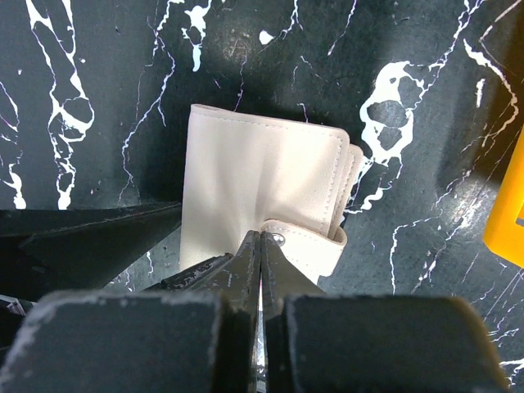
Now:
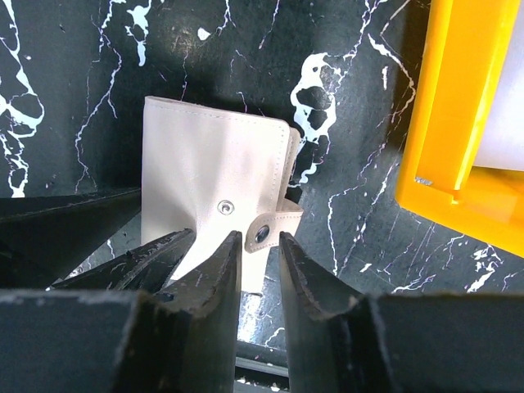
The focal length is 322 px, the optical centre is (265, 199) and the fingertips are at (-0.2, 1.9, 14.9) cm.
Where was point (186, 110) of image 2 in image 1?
[232, 119]
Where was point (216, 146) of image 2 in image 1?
[263, 158]
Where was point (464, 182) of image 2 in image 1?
out of view
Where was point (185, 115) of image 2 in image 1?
[231, 123]
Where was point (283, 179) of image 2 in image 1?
[340, 201]
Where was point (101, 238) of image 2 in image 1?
[137, 252]
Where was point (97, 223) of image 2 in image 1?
[137, 237]
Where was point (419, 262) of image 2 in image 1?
[499, 312]
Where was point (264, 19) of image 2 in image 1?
[337, 21]
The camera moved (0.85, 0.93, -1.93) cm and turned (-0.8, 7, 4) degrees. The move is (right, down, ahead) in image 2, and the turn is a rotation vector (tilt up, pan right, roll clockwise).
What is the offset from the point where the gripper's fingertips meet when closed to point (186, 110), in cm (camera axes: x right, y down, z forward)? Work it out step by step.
Match in image 1: (232, 119)
Lens distortion: small
Corrected for the turn = (232, 119) rotated by (0.8, -7, -4) degrees = (186, 116)
Parallax in y = 116 - 110 = 6 px, too small to triangulate
Depth: about 15.2 cm
Right of the camera = (x - centre x) * depth / focal length = (186 - 265) * 15.2 / 322 = -3.7 cm
Down from the camera = (y - centre y) * depth / focal length = (110 - 199) * 15.2 / 322 = -4.2 cm
From the fingertips = (right, down, depth) - fingertips = (-3.7, -4.2, 15.2) - (-0.2, 1.9, 14.9) = (-3.5, -6.1, 0.3) cm
Between the fingers? no
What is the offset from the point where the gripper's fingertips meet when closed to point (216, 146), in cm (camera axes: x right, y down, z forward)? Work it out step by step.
Match in image 1: (263, 158)
Lens distortion: small
Corrected for the turn = (263, 158) rotated by (0.8, -7, -4) degrees = (220, 155)
Parallax in y = 155 - 146 = 9 px, too small to triangulate
Depth: about 15.8 cm
Right of the camera = (x - centre x) * depth / focal length = (216 - 265) * 15.8 / 322 = -2.4 cm
Down from the camera = (y - centre y) * depth / focal length = (146 - 199) * 15.8 / 322 = -2.6 cm
From the fingertips = (right, down, depth) - fingertips = (-2.4, -2.6, 15.8) - (-0.2, 1.9, 14.9) = (-2.2, -4.5, 0.9) cm
Between the fingers? no
